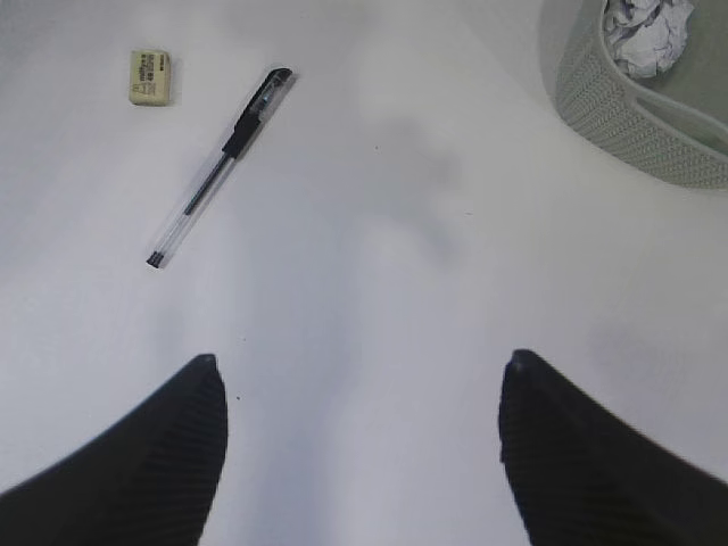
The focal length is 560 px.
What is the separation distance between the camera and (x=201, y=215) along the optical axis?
13.87 inches

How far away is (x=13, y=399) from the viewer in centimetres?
33.0

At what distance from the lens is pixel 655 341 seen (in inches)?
14.20

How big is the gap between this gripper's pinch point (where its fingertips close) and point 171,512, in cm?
4.7

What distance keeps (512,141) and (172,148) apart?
22.2 cm

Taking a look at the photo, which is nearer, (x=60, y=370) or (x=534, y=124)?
(x=60, y=370)

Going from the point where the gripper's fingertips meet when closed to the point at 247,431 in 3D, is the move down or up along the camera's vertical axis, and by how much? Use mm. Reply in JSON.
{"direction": "down", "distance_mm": 83}

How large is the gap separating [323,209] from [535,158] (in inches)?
5.70

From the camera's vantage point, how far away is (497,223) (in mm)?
365

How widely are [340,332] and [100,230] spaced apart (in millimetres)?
161

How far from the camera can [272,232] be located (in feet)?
1.161

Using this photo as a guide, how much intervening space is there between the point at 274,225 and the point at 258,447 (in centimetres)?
13.5

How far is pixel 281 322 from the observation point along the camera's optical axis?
1.136 feet

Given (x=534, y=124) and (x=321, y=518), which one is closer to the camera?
(x=321, y=518)

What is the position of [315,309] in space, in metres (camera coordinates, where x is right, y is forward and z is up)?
(-0.032, 0.349, -0.037)

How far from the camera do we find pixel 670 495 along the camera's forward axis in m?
0.068

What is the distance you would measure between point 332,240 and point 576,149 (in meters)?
0.174

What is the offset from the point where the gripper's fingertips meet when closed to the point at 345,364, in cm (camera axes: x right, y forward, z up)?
(-1.2, 22.4, -4.4)

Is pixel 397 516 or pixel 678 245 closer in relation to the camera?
pixel 397 516

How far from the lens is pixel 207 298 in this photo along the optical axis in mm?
346

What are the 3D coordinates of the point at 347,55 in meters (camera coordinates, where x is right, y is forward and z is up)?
(-0.012, 0.374, 0.131)

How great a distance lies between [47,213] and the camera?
346 mm

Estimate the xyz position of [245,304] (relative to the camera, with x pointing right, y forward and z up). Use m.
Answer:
(-0.075, 0.347, -0.033)

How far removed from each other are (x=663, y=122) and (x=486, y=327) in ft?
0.500

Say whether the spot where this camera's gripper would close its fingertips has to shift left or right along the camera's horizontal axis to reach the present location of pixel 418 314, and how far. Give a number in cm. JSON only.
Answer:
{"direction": "right", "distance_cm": 3.4}
